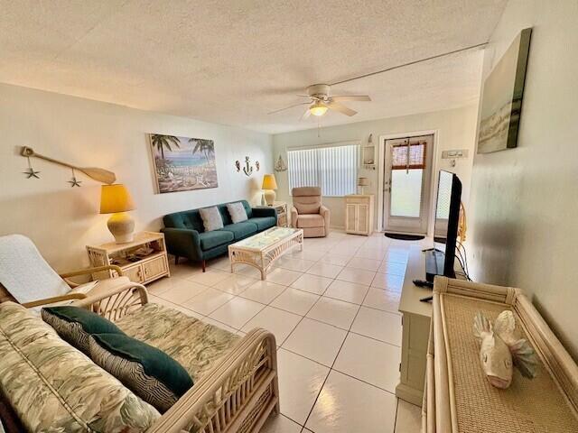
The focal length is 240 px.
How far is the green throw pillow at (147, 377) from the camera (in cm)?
79.9
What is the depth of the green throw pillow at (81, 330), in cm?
99.3
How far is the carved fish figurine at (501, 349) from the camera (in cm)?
61.2
